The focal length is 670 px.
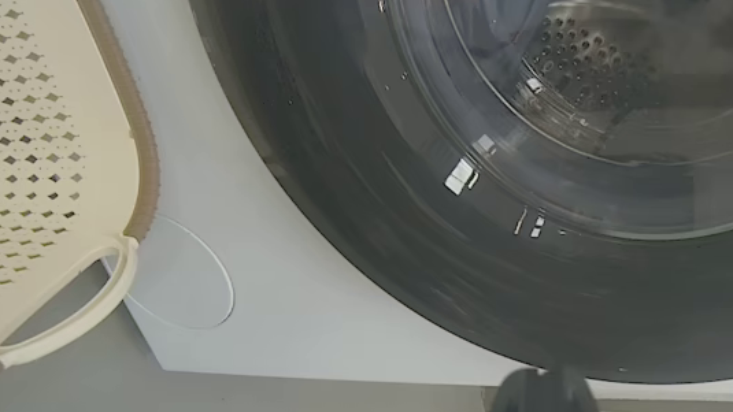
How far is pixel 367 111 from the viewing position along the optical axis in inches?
15.67

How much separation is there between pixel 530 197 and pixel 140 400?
15.97 inches

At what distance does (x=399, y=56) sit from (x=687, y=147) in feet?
0.594

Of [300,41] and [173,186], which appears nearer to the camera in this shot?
[300,41]

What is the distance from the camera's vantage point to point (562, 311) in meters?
0.399

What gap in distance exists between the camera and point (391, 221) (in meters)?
0.411

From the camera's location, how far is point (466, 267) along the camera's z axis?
0.410 metres

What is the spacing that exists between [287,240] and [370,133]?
13.7cm

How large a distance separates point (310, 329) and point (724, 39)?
36.2 centimetres

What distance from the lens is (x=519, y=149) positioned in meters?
0.425

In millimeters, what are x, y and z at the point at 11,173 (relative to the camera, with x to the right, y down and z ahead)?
(-218, -18, 499)

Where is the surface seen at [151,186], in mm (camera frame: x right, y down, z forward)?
(-133, -10, 485)

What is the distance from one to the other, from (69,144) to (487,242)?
270 millimetres

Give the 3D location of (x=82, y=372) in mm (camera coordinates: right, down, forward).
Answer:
(-213, 132, 583)

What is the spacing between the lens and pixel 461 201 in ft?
1.343

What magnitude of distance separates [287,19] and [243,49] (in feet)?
0.097

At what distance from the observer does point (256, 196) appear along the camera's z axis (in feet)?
1.626

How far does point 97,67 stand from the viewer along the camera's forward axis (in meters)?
0.466

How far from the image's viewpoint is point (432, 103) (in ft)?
1.350
